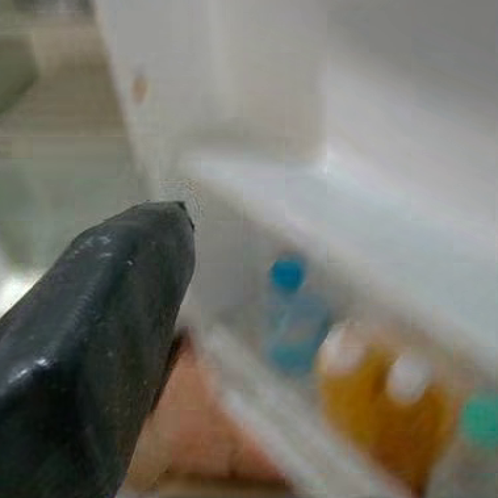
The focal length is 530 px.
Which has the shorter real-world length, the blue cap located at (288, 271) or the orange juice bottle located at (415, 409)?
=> blue cap
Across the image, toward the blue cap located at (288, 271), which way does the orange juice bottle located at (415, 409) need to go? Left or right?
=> left
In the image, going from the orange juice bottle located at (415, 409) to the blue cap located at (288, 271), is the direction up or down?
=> up
